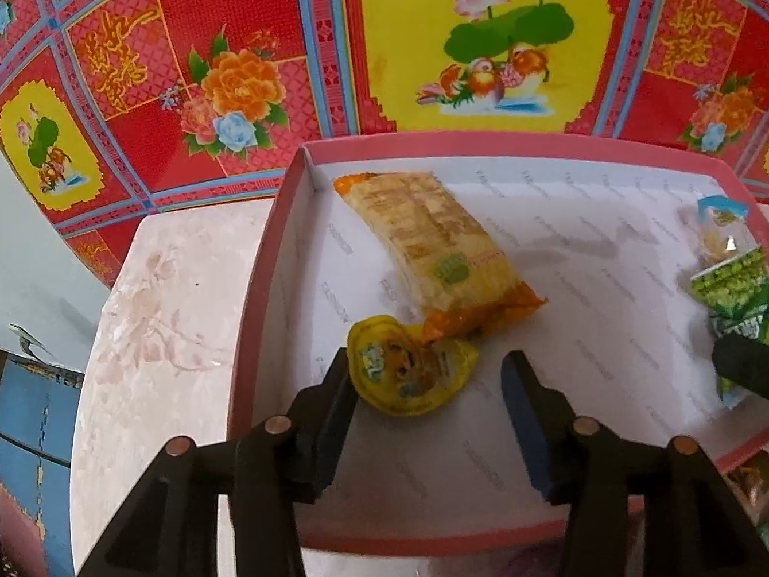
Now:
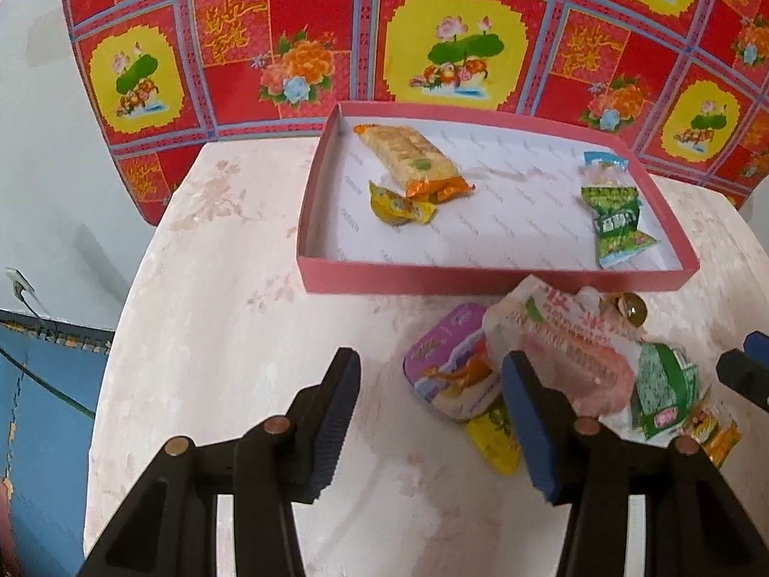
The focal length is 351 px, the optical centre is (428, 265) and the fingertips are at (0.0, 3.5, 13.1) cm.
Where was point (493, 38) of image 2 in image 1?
[557, 10]
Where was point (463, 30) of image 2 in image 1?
out of view
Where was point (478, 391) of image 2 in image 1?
out of view
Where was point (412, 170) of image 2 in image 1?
[433, 286]
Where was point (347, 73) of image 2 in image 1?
[308, 95]
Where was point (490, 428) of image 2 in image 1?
out of view
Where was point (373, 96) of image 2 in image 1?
[358, 127]
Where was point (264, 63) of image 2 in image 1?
[178, 100]
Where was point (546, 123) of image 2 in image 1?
[636, 147]
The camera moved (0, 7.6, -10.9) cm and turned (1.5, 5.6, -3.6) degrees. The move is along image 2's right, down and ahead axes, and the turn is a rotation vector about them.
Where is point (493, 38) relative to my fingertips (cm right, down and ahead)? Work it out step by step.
Match in image 1: (557, 10)
Lens distortion: too large to triangulate
Depth: about 23.5 cm
Right of the camera: about 5.3 cm
Down from the camera: about -18.2 cm
From the fingertips = (right, down, depth) - fingertips = (5.3, -18.2, 23.5) - (0.0, 3.5, 13.1) = (5.3, -21.7, 10.4) cm
Between the fingers? no
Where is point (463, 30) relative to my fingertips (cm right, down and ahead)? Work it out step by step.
Match in image 1: out of view, so can't triangulate
Depth: about 23.0 cm
Right of the camera: about 2.8 cm
Down from the camera: about -18.4 cm
From the fingertips = (right, down, depth) - fingertips = (2.8, -18.4, 23.0) - (0.0, 3.5, 13.1) = (2.8, -21.9, 9.9) cm
Between the fingers? no
